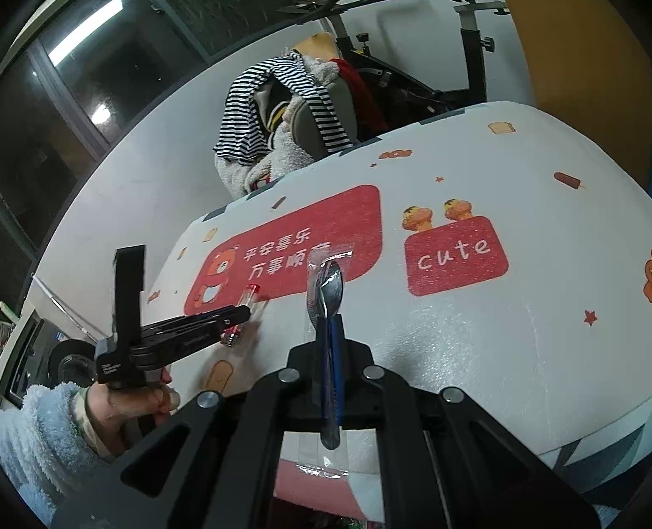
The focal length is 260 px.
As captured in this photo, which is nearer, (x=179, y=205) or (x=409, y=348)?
(x=409, y=348)

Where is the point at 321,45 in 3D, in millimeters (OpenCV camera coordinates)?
(-18, -823, 700)

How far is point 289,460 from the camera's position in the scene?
16.7cm

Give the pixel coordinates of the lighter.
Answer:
(248,299)

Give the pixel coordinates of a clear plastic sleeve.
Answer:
(330, 286)

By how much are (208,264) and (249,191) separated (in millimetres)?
512

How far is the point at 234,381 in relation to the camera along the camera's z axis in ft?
0.835

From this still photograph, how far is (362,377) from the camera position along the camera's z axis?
0.082 meters

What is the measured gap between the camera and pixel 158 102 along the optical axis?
33.28 inches

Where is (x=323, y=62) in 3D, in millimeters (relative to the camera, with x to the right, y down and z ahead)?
(-8, -715, 695)

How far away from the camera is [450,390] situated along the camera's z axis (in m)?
0.069

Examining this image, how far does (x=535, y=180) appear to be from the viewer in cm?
20.6

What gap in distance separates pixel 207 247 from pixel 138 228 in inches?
30.41

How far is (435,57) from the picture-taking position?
0.792 metres

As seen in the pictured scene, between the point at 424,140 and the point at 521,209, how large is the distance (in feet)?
0.775

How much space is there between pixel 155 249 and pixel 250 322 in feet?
3.542

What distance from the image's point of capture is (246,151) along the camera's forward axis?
2.863ft

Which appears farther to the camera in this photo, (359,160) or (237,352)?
(359,160)

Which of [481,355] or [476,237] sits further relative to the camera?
[476,237]
